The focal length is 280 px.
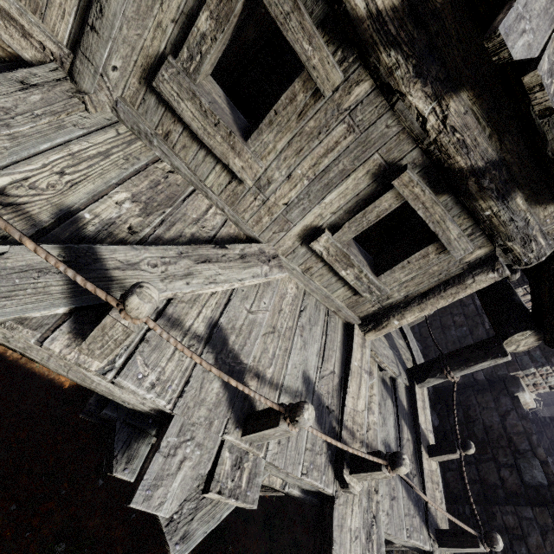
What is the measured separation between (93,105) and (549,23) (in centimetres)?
387

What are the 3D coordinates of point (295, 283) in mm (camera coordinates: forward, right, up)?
(4113, 276, -96)

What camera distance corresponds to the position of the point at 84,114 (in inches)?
108

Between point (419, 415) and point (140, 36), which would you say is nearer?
point (140, 36)

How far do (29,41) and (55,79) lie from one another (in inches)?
17.1

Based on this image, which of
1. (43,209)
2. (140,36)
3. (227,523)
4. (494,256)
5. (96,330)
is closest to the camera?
(96,330)

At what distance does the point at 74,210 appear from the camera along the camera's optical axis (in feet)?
7.53

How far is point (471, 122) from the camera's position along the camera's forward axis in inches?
99.8

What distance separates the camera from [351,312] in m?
4.44

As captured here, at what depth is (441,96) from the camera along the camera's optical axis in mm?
2416

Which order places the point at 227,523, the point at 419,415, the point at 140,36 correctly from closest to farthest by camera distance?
1. the point at 140,36
2. the point at 227,523
3. the point at 419,415

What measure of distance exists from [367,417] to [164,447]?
10.2 feet

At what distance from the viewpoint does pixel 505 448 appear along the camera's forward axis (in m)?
7.75

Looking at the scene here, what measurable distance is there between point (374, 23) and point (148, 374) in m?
3.30

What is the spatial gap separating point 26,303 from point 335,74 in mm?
2981

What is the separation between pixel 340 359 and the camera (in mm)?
4094

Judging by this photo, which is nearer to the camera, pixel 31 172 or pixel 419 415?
pixel 31 172

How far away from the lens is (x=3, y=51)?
2783 mm

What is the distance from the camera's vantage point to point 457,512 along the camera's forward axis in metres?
7.32

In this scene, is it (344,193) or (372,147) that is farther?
(344,193)

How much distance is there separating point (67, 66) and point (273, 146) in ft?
7.00

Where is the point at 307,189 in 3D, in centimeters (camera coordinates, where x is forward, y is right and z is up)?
(326, 36, 104)

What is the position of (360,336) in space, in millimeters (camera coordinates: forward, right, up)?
(4512, 1361, -966)
